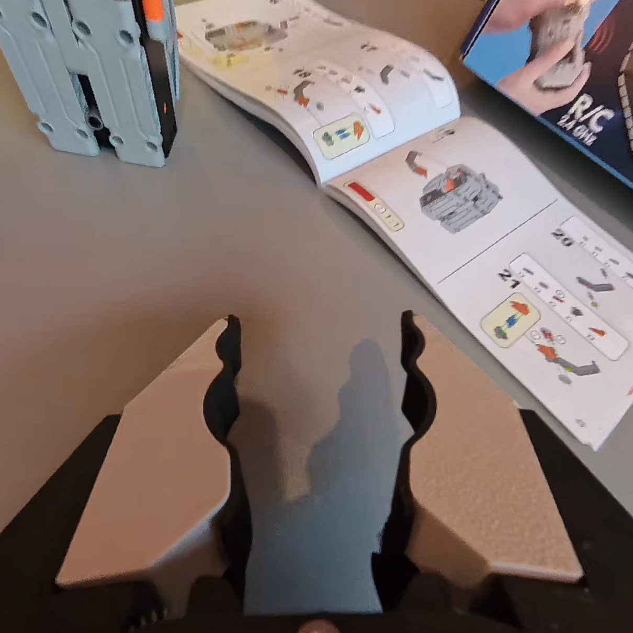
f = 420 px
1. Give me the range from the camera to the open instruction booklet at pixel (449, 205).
Looks like 23.4 centimeters.
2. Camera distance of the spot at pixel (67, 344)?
17.0 centimeters.
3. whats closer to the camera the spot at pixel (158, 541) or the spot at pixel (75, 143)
It's the spot at pixel (158, 541).
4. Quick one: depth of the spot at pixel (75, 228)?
20.1 centimeters, roughly.
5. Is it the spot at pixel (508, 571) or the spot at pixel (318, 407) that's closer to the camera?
The spot at pixel (508, 571) is nearer the lens.
